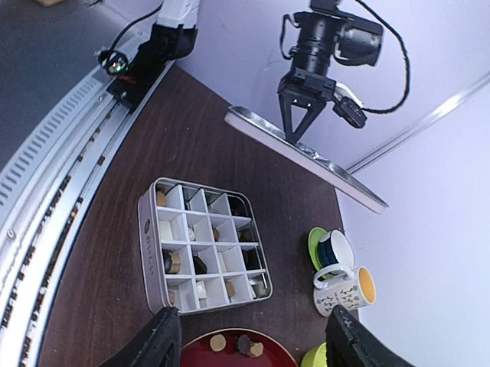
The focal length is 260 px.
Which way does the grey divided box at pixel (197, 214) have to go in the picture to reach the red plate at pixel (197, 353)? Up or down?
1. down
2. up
1
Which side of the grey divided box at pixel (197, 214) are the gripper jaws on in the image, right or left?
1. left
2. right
2
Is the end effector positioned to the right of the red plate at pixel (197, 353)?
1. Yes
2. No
1
